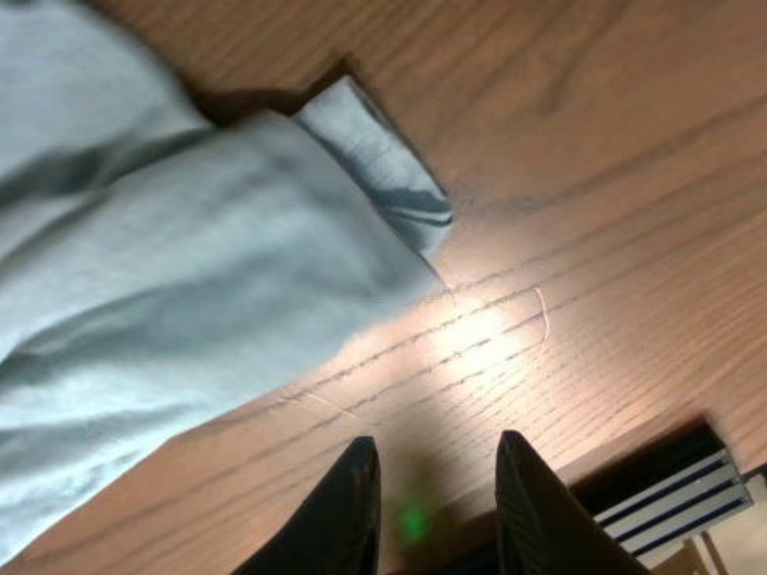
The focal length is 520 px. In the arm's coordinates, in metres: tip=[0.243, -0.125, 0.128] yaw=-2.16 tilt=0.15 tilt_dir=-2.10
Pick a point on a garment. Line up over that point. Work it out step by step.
Garment: pixel (168, 253)
Where the gripper would land: (387, 234)
Offset right in the picture ≈ -0.089 m
Offset up in the picture ≈ -0.004 m
Picture right, in the arm's axes = (cos(yaw), sin(yaw)) = (cos(-2.16), sin(-2.16)) = (-0.556, -0.831)
Picture up, in the arm's axes = (-sin(yaw), cos(yaw)) = (0.831, -0.556)
Move = offset right × picture right + offset up × picture up = -0.089 × (-0.556, -0.831) + (-0.004) × (0.831, -0.556) = (0.046, 0.076) m
Target = tip + move = (0.243, -0.125) + (0.046, 0.076) = (0.289, -0.049) m
Distance to move = √(0.046² + 0.076²) = 0.089 m
Lined up before moving (within 0.02 m)? 0.089 ≥ 0.02, so no
